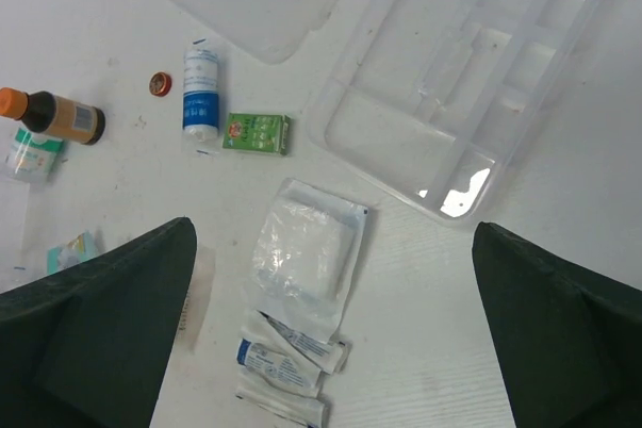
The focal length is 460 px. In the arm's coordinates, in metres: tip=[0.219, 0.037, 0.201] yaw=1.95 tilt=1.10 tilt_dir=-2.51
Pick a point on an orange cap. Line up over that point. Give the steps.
Orange cap: pixel (11, 100)
Spot straight below the gripper: (460, 242)
Error right in the image ≈ -0.400 m
Error up in the image ≈ 0.134 m
Image right, in the arm's axes = (cos(yaw), sin(yaw)) = (cos(1.95), sin(1.95)) = (-0.370, 0.929)
Image up, in the arm's axes = (-sin(yaw), cos(yaw)) = (-0.929, -0.370)
Move = error right × image right + error up × image up = -0.400 × (-0.370, 0.929) + 0.134 × (-0.929, -0.370) = (0.024, -0.421) m
New position = tip + move = (0.219, 0.037) + (0.024, -0.421) = (0.243, -0.384) m
Length of the move = √(0.024² + (-0.421)²) = 0.422 m
Lined up to begin with (within 0.02 m)? 0.422 ≥ 0.02, so no
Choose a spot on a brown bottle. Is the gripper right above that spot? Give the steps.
Brown bottle: pixel (54, 116)
Spot straight below the gripper: (460, 242)
Error right in the image ≈ -0.393 m
Error up in the image ≈ 0.129 m
Image right, in the arm's axes = (cos(yaw), sin(yaw)) = (cos(1.95), sin(1.95)) = (-0.370, 0.929)
Image up, in the arm's axes = (-sin(yaw), cos(yaw)) = (-0.929, -0.370)
Move = error right × image right + error up × image up = -0.393 × (-0.370, 0.929) + 0.129 × (-0.929, -0.370) = (0.026, -0.413) m
New position = tip + move = (0.219, 0.037) + (0.026, -0.413) = (0.245, -0.376) m
Length of the move = √(0.026² + (-0.413)²) = 0.414 m
Lined up (within 0.02 m)? 0.414 ≥ 0.02, so no
